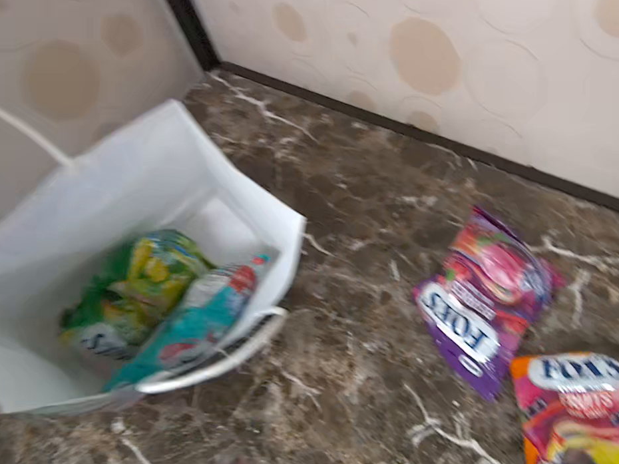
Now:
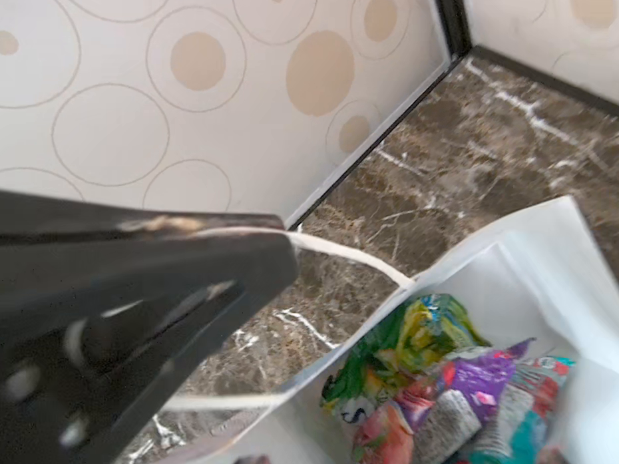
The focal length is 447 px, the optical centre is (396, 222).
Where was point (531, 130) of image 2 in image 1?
[263, 119]
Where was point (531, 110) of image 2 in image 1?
[263, 105]
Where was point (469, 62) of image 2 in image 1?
[215, 73]
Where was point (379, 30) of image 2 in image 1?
[123, 45]
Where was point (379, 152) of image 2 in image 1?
hidden
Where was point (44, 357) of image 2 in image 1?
moved
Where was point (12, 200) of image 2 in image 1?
moved
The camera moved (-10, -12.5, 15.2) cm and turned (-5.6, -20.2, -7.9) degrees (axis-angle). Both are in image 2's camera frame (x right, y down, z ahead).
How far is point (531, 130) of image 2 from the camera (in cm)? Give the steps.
Match in image 1: (263, 119)
Lens distortion: small, but non-square pixels can throw off triangulation
Depth ≈ 55.8 cm
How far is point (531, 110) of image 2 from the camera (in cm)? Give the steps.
Match in image 1: (263, 105)
Lens distortion: small, but non-square pixels can throw off triangulation
Depth ≈ 57.2 cm
